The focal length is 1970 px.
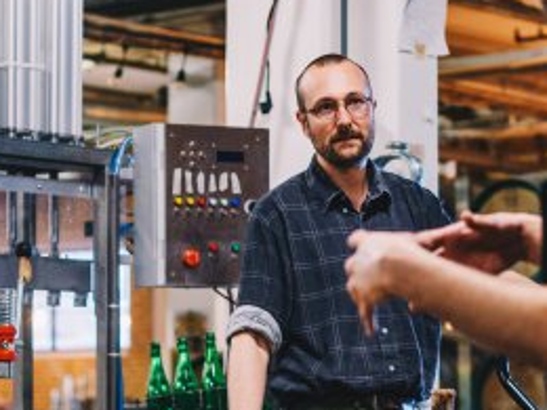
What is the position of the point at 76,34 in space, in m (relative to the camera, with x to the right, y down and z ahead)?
(-0.61, -0.53, 6.17)

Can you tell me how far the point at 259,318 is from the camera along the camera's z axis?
4473 millimetres

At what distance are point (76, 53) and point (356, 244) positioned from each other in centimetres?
403

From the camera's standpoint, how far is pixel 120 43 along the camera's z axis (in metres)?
14.1

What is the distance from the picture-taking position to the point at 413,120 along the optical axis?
7.33 metres

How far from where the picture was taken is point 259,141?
6.52 metres

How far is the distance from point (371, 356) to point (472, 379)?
24.9 feet

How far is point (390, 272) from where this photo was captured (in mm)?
2133

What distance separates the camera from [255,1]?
291 inches

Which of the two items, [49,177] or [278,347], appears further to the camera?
[49,177]

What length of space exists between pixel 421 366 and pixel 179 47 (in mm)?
10026

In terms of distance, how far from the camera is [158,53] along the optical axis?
15.7 metres

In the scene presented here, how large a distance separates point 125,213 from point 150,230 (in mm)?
1546

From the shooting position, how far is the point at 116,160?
6.26 metres

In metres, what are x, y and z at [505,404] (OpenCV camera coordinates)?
(1.39, 1.20, 11.74)

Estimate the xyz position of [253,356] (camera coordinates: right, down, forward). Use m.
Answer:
(-0.04, 0.34, 4.44)

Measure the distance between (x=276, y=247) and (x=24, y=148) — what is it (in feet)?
4.93

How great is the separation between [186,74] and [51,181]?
9812 mm

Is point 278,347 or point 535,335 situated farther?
point 278,347

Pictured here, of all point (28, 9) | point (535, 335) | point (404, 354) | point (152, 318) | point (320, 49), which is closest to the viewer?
point (535, 335)

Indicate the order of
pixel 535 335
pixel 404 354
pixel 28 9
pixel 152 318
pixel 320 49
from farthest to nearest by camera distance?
pixel 152 318 > pixel 320 49 > pixel 28 9 > pixel 404 354 > pixel 535 335

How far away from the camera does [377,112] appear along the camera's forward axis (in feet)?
23.5

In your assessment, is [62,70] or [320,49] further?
[320,49]
